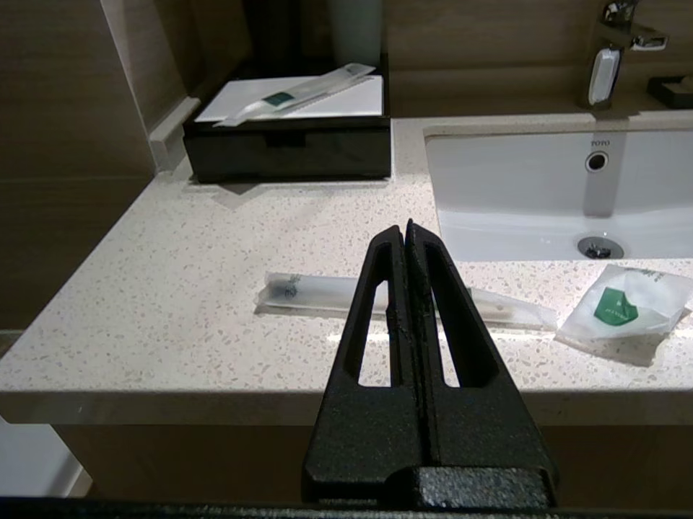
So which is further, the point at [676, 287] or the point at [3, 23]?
The point at [3, 23]

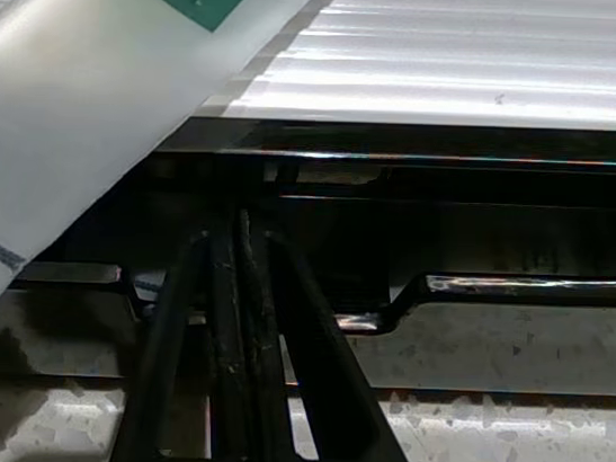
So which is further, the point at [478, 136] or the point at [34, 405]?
The point at [34, 405]

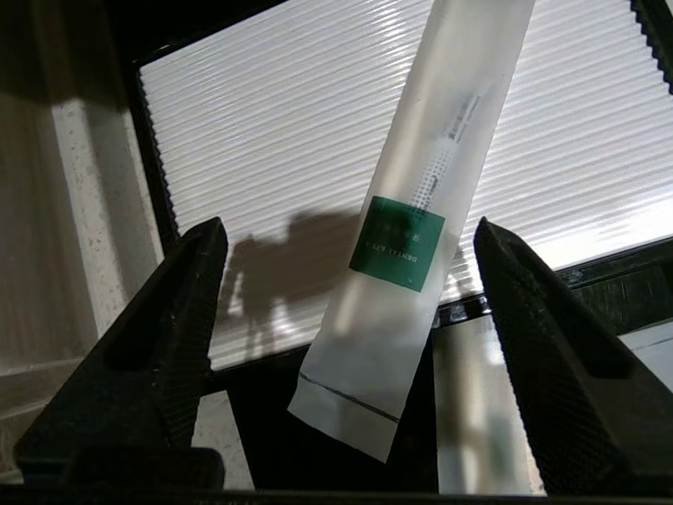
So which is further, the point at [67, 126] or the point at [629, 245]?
The point at [67, 126]

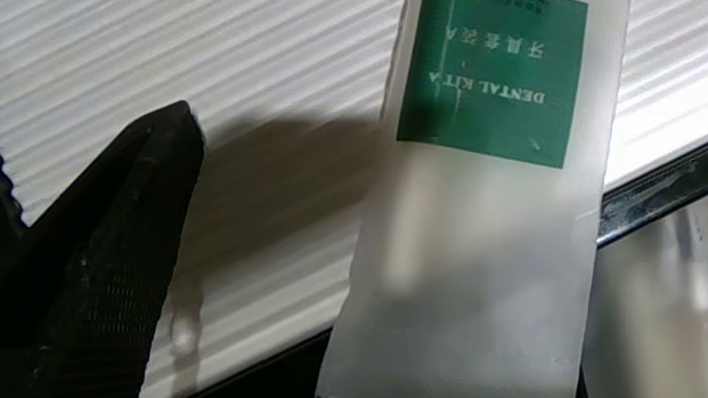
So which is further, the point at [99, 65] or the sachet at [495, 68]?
The point at [99, 65]

